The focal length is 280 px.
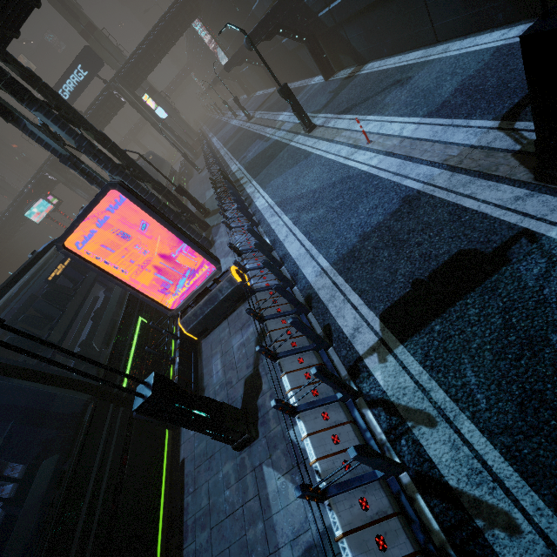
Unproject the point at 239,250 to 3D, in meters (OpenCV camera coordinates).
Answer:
(-1.34, -0.98, 9.60)

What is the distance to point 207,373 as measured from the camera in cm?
811

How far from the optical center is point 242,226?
38.0 feet

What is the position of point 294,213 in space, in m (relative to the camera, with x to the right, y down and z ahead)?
(0.60, -2.42, 10.39)

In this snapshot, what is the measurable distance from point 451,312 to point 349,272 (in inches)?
97.9

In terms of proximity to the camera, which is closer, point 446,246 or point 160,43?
point 446,246

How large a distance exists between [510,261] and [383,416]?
3227 mm

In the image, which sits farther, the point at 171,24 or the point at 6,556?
the point at 171,24

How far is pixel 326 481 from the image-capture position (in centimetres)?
371

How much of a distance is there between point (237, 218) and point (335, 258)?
6505 mm

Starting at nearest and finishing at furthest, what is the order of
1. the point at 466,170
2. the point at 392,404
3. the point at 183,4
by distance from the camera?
the point at 392,404 < the point at 466,170 < the point at 183,4

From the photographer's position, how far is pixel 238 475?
5477mm

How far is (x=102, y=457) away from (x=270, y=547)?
395 centimetres

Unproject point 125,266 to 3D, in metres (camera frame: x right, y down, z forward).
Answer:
(-6.53, -0.50, 11.91)

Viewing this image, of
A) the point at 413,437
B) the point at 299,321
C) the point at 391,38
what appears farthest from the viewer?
the point at 391,38

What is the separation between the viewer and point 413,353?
4652 millimetres

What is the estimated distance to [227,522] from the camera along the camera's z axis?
16.6ft

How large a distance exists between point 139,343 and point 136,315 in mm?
1246

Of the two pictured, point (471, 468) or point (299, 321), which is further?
point (299, 321)

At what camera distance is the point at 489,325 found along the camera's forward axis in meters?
4.17

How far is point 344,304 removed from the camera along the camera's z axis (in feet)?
20.6

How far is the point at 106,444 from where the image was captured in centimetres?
620

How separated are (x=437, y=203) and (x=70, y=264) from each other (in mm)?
11886
